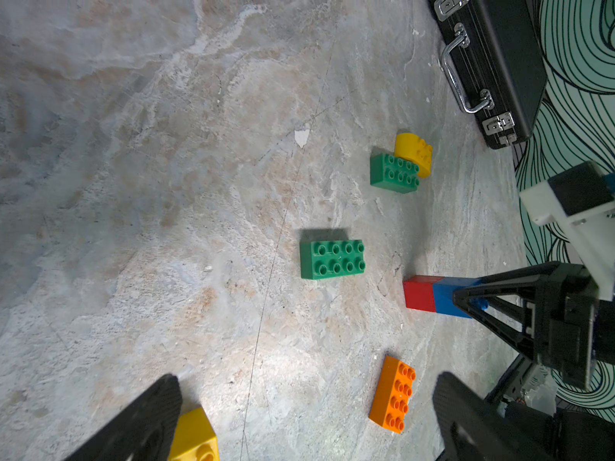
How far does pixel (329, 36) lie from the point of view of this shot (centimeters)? Approx. 28.4 centimeters
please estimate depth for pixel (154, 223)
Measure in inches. Approx. 7.0 inches
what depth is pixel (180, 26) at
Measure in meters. Approx. 0.197 meters
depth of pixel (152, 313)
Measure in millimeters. Approx. 172 millimeters
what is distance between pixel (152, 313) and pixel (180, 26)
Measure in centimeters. Approx. 19.7 centimeters
